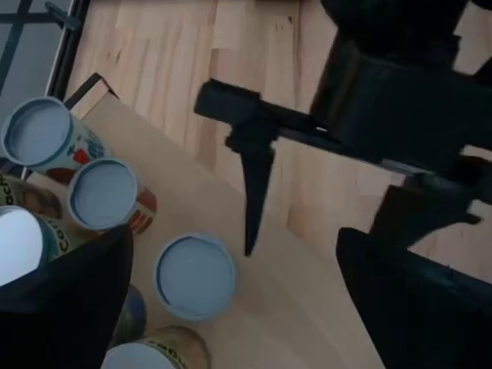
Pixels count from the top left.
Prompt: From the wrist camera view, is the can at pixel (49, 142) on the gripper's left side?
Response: yes

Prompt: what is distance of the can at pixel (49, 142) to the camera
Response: 27.7 cm

